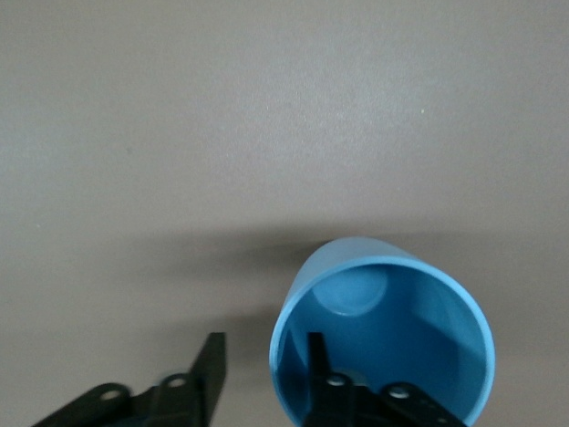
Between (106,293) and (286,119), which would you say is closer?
(286,119)

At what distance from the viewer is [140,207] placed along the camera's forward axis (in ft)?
0.719

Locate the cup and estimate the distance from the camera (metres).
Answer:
(385, 329), 0.196 metres

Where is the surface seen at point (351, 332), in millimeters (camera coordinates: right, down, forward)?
(39, 69, 202)

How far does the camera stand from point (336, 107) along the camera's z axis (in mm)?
204

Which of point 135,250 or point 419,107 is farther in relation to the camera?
point 135,250

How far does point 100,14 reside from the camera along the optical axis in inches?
8.14

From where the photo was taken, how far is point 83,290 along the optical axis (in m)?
0.229

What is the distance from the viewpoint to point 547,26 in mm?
191

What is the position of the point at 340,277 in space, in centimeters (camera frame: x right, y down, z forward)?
(3.4, 3.9, 21.5)

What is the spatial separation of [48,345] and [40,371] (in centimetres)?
2.1

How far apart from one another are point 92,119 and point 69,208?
0.188 ft

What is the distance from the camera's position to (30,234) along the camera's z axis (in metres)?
0.227

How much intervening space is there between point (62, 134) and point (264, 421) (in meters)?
0.224

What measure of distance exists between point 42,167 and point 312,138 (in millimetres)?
169

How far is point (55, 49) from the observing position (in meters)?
0.211

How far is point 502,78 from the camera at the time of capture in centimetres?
19.6
